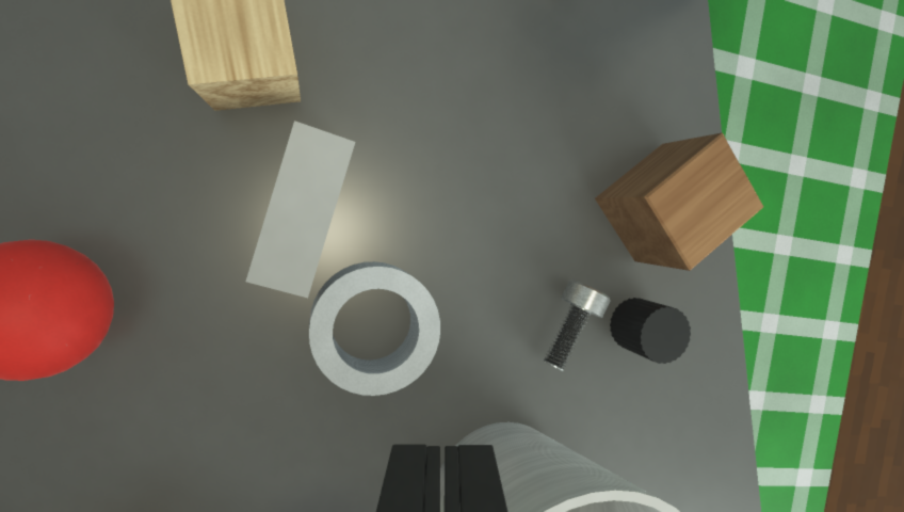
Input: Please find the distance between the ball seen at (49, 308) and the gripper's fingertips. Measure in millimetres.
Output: 127 mm
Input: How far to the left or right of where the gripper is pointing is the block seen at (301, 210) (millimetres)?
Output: left by 48 mm
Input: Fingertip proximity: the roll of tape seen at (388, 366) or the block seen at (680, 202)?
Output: the roll of tape
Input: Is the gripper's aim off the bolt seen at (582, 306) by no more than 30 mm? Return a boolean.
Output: false
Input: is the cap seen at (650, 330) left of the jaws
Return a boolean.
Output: false
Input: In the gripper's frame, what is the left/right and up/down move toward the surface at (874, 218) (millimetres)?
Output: right by 223 mm, then up by 17 mm
